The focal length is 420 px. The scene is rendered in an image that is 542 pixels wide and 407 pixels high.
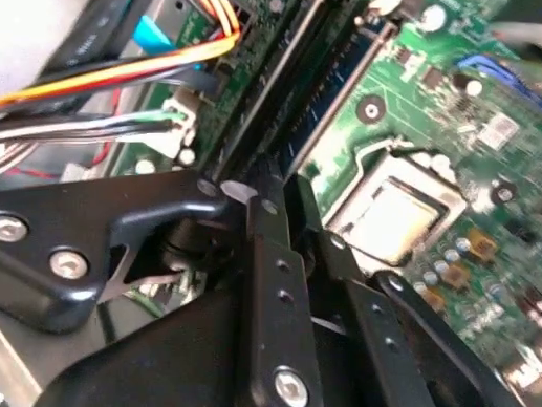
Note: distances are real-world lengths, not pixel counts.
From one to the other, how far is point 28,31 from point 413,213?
0.595 feet

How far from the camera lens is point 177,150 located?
154 millimetres

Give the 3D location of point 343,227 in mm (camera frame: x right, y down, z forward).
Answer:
(33, 11, 191)

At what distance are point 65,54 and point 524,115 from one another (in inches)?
6.83

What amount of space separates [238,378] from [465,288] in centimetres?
18.3

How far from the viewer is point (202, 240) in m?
0.11

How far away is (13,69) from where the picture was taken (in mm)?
172

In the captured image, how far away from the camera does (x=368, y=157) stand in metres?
0.18

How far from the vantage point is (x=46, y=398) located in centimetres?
5.4

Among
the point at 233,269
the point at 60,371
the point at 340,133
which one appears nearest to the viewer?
the point at 60,371

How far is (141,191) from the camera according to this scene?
0.10 meters

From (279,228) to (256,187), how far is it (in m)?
0.03

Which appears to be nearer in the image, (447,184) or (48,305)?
(48,305)

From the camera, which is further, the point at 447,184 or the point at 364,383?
the point at 447,184

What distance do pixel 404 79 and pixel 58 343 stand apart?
5.99 inches

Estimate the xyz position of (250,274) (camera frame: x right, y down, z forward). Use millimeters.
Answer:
(-5, 15, 90)

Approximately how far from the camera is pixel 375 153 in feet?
0.59

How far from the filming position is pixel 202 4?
0.12 metres

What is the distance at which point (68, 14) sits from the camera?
6.43 inches

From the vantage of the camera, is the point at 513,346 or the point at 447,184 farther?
the point at 513,346

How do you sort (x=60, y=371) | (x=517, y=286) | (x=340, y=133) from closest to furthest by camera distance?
(x=60, y=371)
(x=340, y=133)
(x=517, y=286)

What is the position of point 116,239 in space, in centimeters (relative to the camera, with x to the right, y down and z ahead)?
(-3.3, 0.8, 8.6)

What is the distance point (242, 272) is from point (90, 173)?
4.88 inches
